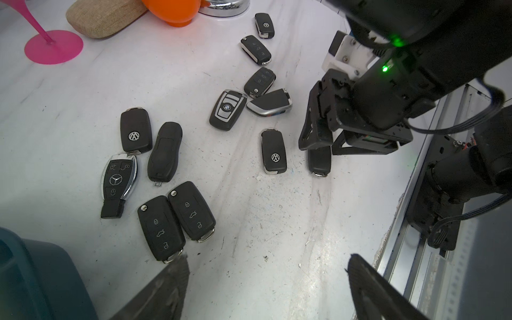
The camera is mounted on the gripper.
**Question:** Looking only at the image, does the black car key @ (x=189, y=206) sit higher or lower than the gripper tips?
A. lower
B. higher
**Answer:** B

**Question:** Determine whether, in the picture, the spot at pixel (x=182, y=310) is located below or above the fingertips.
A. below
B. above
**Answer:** A

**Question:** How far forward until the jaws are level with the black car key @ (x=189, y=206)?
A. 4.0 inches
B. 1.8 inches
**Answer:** A

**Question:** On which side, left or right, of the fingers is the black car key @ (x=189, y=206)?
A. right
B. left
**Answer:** B

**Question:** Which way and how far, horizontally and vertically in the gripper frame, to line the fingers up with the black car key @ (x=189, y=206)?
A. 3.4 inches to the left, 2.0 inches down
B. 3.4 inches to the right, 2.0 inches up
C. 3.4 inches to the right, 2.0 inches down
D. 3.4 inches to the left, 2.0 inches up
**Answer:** A

